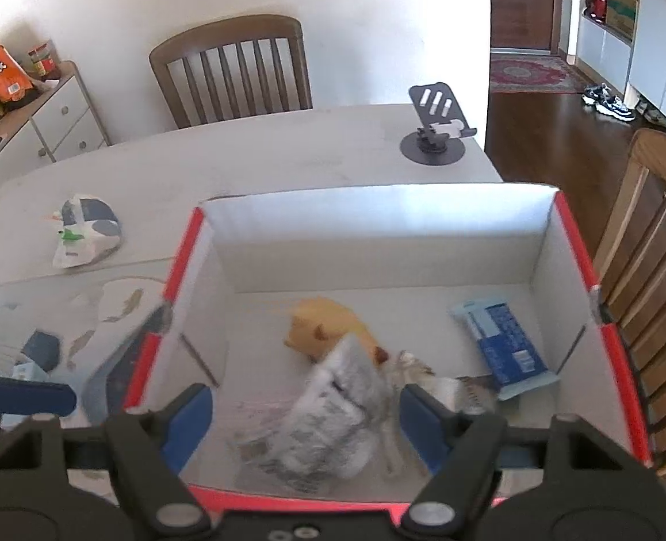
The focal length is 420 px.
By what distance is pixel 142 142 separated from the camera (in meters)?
0.647

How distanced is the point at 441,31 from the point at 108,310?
116.4 cm

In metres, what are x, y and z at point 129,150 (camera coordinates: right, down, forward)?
(-0.333, -0.204, 0.635)

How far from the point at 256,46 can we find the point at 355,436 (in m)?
1.164

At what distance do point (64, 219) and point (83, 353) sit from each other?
179mm

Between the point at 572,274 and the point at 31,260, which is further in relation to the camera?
the point at 31,260

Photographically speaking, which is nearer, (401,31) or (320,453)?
(320,453)

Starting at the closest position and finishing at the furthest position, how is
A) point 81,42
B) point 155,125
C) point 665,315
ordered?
1. point 665,315
2. point 81,42
3. point 155,125

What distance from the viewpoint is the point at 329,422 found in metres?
0.237

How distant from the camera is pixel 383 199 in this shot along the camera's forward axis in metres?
0.309

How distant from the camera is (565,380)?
0.875 ft

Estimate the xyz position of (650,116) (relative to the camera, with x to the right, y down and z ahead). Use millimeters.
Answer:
(1816, -892, 1828)

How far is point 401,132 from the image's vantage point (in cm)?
55.5

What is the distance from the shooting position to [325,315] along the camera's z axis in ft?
1.010

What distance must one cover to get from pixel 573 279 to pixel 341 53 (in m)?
1.119

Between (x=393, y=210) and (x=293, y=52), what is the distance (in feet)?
3.124

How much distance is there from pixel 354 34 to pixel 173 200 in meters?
0.889

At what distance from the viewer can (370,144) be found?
542 mm

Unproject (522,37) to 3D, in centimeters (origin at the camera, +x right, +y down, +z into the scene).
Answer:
(135.1, -165.0, 248.4)

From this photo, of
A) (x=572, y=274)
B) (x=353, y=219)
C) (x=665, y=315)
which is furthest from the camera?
(x=665, y=315)

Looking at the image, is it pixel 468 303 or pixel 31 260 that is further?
pixel 31 260

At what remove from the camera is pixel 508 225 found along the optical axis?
12.40 inches

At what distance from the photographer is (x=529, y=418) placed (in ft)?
0.923
